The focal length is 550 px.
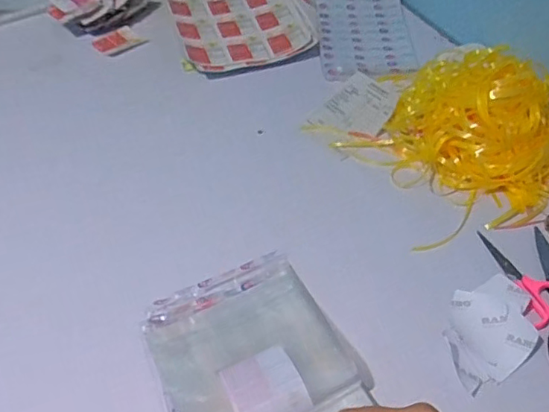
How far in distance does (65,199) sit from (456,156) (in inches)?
20.00

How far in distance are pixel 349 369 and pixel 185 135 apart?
17.57 inches

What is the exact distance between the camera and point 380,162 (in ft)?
2.421

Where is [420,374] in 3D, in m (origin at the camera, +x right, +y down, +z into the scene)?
(0.143, 0.165, 0.512)

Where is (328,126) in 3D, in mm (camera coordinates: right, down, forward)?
(80, -114, 790)

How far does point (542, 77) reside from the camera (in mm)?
666

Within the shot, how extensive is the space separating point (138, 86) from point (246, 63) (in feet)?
0.549

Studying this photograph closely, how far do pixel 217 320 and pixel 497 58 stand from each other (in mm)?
482

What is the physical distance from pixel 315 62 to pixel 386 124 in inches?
7.64

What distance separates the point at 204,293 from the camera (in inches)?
23.97

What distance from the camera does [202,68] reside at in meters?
0.904

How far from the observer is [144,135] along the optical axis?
32.56 inches

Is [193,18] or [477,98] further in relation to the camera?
[193,18]

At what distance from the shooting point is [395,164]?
72.8 centimetres

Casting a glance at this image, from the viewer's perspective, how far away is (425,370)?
1.684 feet

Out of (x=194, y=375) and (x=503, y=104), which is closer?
(x=194, y=375)

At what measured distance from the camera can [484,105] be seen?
65.0cm

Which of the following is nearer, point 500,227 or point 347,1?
point 500,227

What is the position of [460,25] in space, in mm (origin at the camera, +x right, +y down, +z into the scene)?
(326, -315, 929)

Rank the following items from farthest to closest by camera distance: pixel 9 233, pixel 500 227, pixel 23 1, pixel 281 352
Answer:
pixel 23 1
pixel 9 233
pixel 500 227
pixel 281 352

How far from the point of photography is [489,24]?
0.870m

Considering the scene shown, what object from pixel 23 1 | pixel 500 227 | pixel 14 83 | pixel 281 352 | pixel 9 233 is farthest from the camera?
pixel 23 1

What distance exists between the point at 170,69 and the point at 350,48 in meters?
0.291
